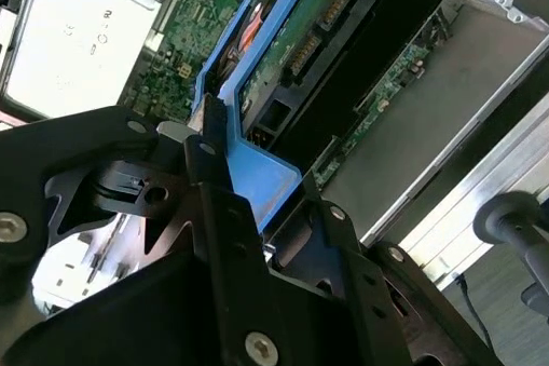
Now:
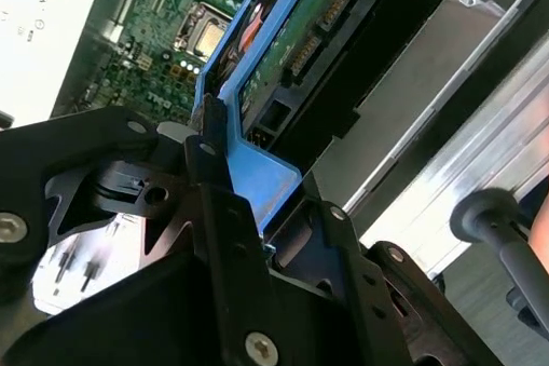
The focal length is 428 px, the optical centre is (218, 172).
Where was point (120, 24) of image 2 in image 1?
[160, 32]
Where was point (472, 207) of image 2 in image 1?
[496, 210]
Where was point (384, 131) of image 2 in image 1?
[422, 139]
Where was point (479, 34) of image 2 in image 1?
[523, 48]
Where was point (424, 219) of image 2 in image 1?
[448, 221]
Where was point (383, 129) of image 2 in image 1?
[421, 136]
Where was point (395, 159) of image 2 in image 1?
[438, 167]
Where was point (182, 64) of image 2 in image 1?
hidden
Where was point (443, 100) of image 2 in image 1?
[488, 112]
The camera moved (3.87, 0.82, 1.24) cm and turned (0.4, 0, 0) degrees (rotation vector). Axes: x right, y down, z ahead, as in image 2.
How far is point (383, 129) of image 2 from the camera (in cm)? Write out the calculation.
Same point in image 1: (421, 136)
Lens distortion: small
Without the rotation = (421, 136) rotated by (-0.4, 0, 0) degrees = (421, 139)
Disparity in x = 421 - 383 = 38 px
Pixels from centre = 421 - 218 = 203 px
Depth = (focal length * move right - pixels from centre * move ahead) / disparity = (428 * 3.87 - 203 * 1.24) / 38 = (1656.36 - 251.72) / 38 = 1404.64 / 38 = 37.0 cm
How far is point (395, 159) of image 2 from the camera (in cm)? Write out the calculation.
Same point in image 1: (438, 167)
Lens distortion: small
Without the rotation = (438, 167) rotated by (-0.4, 0, 0) degrees = (438, 170)
Disparity in x = 438 - 395 = 43 px
Pixels from centre = 438 - 218 = 220 px
Depth = (focal length * move right - pixels from centre * move ahead) / disparity = (428 * 3.87 - 220 * 1.24) / 43 = (1656.36 - 272.8) / 43 = 1383.56 / 43 = 32.2 cm
